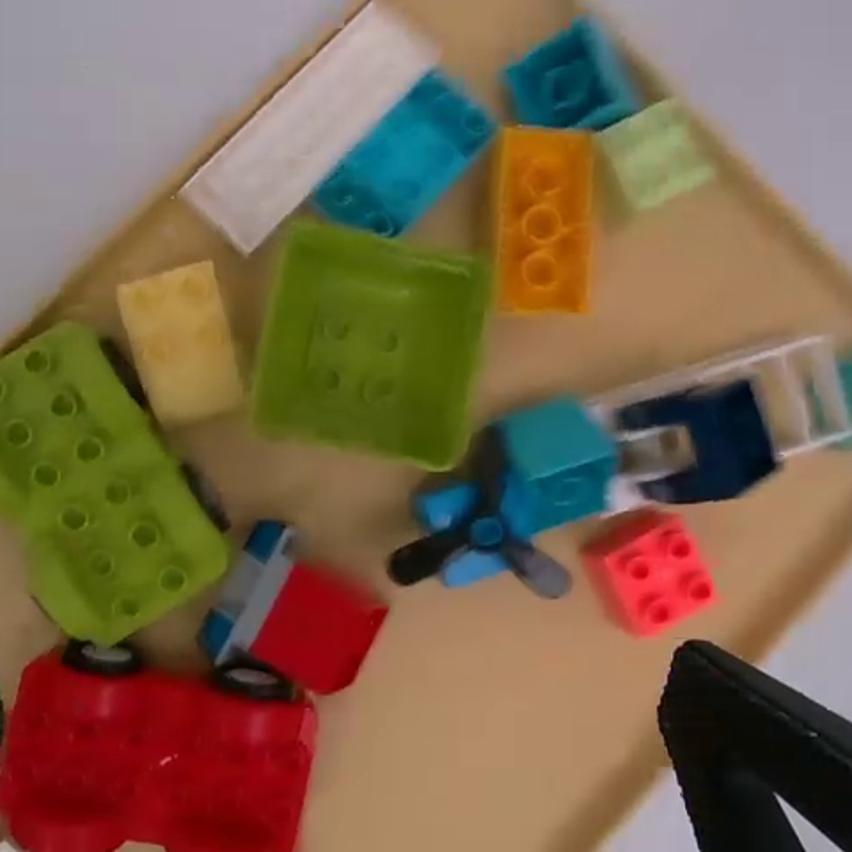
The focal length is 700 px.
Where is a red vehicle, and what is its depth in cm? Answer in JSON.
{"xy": [164, 757], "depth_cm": 21.5}
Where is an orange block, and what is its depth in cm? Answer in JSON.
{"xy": [542, 222], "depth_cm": 23.7}
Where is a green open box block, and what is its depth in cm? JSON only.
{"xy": [370, 338], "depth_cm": 22.6}
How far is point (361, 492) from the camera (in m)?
0.249
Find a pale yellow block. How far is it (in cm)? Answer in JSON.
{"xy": [181, 341], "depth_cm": 23.0}
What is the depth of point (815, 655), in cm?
26.3
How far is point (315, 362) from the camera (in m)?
0.225
